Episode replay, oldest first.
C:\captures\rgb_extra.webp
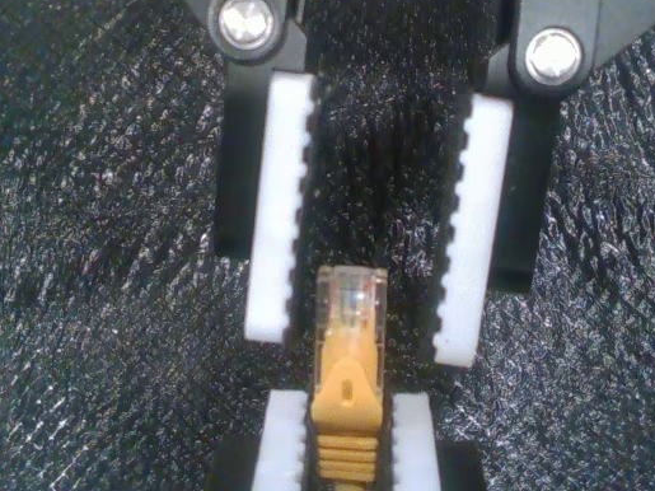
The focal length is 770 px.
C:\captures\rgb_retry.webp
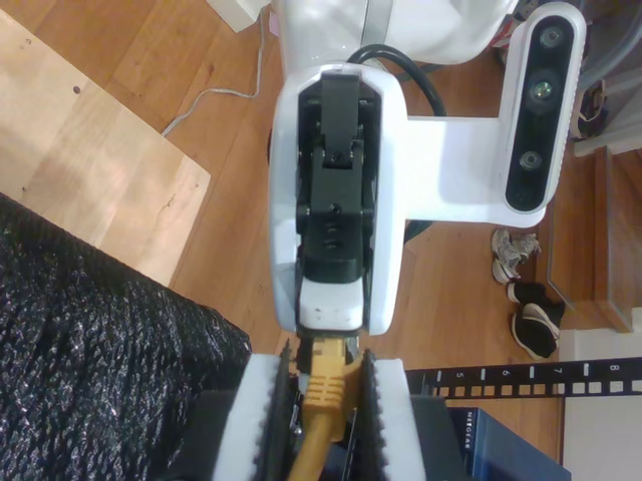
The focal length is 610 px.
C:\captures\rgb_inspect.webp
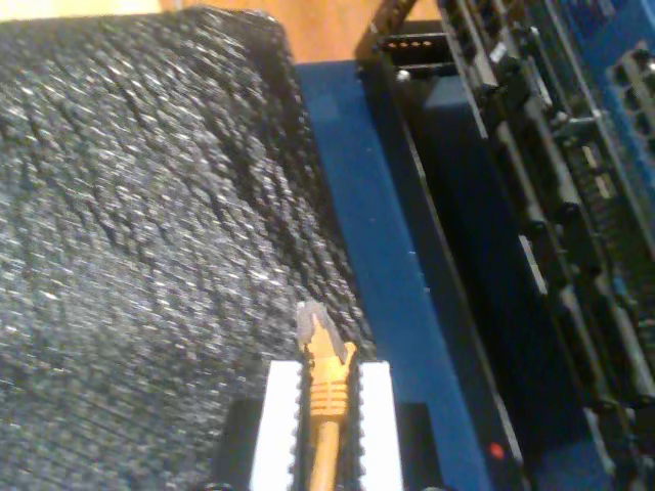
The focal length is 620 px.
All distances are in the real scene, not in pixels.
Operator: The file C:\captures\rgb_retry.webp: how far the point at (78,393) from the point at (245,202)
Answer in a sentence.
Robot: The vector from the point at (78,393) to the point at (245,202) has a length of 1403 millimeters.
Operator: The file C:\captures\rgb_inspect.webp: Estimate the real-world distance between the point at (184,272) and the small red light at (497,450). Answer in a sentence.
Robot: The estimated distance from the small red light at (497,450) to the point at (184,272) is 260 millimeters.
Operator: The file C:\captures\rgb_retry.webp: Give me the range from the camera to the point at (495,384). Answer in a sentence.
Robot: The estimated depth of the point at (495,384) from the camera is 537 millimeters.
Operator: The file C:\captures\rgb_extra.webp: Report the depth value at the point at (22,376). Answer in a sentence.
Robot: From where the picture was taken, the point at (22,376) is about 425 millimeters away.
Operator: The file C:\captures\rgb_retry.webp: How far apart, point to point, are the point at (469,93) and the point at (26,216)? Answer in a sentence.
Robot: The 3D distance between the point at (469,93) and the point at (26,216) comes to 2877 millimeters.
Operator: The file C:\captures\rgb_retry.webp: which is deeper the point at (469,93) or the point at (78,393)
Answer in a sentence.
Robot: Of the point at (469,93) and the point at (78,393), the more distant from the viewpoint is the point at (469,93).
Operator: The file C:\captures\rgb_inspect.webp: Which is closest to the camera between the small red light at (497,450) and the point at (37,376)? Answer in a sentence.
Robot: Between the point at (37,376) and the small red light at (497,450), the nearer to the camera turns out to be the point at (37,376).
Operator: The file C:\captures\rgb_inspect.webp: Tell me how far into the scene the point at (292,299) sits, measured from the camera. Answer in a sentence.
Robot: From the lens, the point at (292,299) is about 434 millimeters away.
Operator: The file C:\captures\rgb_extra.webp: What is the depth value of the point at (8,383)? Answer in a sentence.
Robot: The distance from the camera to the point at (8,383) comes out to 426 millimeters.
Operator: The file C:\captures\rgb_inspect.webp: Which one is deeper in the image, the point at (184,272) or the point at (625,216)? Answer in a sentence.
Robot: Between the point at (625,216) and the point at (184,272), the greater distance from the camera belongs to the point at (184,272).
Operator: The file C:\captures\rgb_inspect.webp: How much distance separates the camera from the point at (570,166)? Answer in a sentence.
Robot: Seen from the camera, the point at (570,166) lies at a depth of 346 millimeters.
